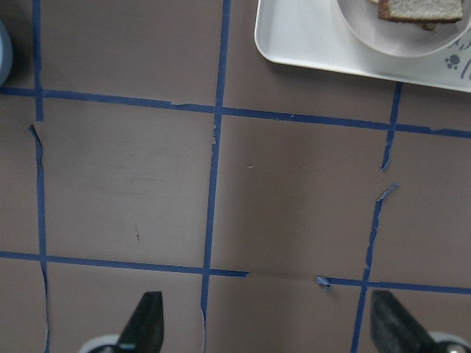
Is the bread near 440,12 sitting left or right of the fingertips?
(A) right
(B) left
(A) right
How far must the jaws travel forward to reach the level of the bread near 440,12?
(A) 0.260 m
(B) 0.160 m
(A) 0.260 m
